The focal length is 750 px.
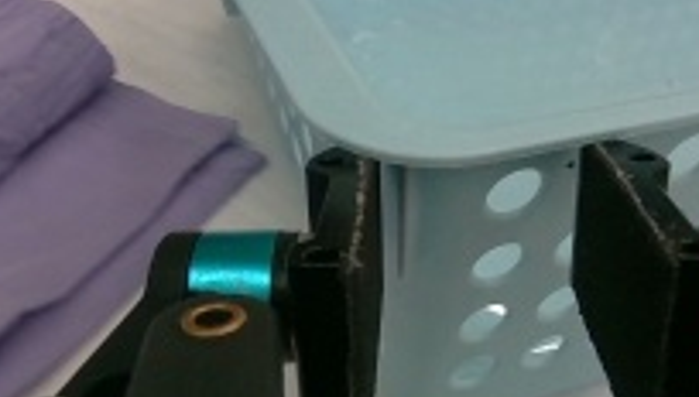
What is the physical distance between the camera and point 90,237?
0.20 m

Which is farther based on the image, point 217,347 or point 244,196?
point 244,196

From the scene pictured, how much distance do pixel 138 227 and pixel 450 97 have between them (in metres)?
0.11

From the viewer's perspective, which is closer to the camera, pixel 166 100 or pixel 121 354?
pixel 121 354

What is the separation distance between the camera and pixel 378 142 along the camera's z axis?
0.10 meters

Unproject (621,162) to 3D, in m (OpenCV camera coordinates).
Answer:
(0.037, -0.005, 0.097)

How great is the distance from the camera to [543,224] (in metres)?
0.12

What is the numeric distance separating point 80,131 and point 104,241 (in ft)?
0.15

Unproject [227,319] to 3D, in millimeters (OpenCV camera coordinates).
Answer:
(-12, 13, 77)

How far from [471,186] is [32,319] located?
0.396ft

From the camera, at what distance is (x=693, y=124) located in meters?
0.11

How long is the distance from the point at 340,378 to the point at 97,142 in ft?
0.55

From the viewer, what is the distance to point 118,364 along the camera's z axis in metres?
0.08

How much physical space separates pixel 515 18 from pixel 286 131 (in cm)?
10.8

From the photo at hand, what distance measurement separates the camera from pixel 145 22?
0.926ft

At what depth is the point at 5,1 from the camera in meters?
0.23

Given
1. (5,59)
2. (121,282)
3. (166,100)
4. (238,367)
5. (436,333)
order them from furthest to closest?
(166,100)
(5,59)
(121,282)
(436,333)
(238,367)

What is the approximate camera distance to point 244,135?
9.18 inches

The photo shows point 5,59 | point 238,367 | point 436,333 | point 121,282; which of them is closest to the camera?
point 238,367

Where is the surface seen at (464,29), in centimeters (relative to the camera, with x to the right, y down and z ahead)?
(4.3, -6.2, 27.7)

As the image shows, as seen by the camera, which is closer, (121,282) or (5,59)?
(121,282)

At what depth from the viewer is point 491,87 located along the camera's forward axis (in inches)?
9.87
